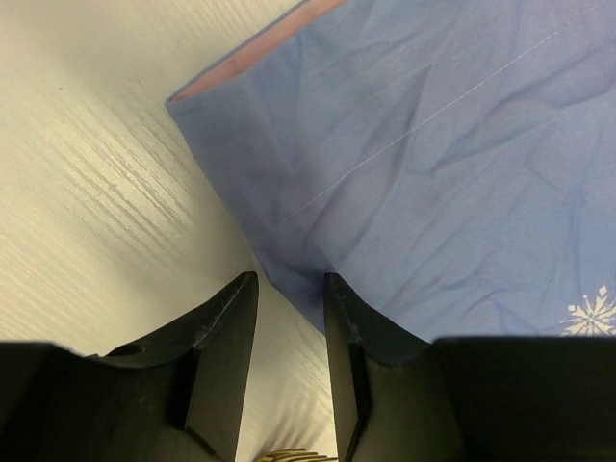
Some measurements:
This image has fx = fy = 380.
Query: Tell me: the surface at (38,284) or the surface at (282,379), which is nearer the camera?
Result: The surface at (38,284)
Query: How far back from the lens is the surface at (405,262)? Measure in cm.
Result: Roughly 15.2cm
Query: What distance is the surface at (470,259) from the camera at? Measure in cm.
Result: Roughly 15.6cm
